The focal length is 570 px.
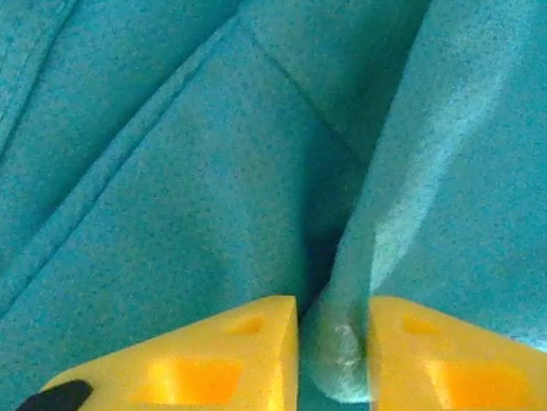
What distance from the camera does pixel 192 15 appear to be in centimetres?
8.2

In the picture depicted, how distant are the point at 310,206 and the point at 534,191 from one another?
0.138 ft

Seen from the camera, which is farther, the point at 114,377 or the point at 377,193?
the point at 377,193

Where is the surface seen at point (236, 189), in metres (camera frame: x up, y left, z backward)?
(0.003, 0.005, -0.086)

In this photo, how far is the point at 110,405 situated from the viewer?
0.214 feet

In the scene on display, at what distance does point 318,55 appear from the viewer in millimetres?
81

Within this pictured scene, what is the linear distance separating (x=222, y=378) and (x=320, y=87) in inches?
1.68

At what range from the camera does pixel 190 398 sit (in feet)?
0.26

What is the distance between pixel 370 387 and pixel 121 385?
0.137ft

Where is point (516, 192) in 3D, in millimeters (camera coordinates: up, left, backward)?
(2, -44, -98)

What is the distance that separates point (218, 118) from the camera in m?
0.08

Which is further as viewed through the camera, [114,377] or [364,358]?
[364,358]

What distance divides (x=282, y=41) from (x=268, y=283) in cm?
3.8

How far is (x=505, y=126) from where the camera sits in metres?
0.10

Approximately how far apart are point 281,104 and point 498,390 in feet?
0.16

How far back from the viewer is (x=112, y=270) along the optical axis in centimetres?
8.8

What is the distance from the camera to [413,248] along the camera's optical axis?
101 mm

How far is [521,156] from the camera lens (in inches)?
3.82

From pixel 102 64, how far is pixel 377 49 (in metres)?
0.04

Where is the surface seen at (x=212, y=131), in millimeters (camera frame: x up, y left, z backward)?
(11, 9, -83)

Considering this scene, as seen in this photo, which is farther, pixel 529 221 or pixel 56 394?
pixel 529 221
